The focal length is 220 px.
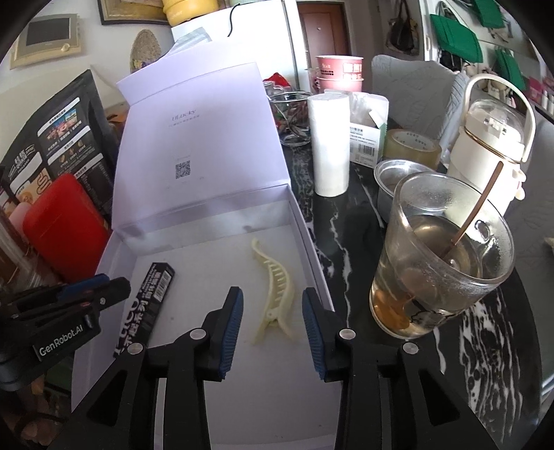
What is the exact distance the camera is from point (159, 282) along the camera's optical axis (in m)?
0.189

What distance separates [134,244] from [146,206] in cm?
5.8

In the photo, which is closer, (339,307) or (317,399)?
(317,399)

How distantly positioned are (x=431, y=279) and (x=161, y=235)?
25.7 centimetres

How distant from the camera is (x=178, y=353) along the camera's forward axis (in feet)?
0.196

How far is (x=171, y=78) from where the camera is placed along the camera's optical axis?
0.250 metres

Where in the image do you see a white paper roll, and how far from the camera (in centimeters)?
(329, 145), 23.1 centimeters

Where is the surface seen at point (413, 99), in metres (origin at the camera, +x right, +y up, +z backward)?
(0.372, 0.345, -0.423)

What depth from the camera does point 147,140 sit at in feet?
0.769

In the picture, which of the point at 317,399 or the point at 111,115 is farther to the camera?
the point at 111,115

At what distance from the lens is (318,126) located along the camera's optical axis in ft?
0.711

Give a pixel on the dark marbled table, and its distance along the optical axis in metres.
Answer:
(346, 221), 0.244 metres

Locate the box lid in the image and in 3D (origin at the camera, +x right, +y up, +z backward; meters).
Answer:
[193, 138], at (-0.099, 0.105, -0.228)

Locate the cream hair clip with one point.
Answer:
(277, 277)

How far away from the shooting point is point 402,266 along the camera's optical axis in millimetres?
98

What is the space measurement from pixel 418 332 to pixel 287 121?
1.399 ft

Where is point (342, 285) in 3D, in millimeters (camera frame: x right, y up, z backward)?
(61, -56, -187)

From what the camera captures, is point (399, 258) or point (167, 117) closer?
point (399, 258)

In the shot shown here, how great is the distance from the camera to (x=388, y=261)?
11.6 centimetres

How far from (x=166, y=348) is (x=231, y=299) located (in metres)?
0.041

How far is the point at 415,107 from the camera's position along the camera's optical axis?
42.0cm

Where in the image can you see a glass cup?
(441, 263)
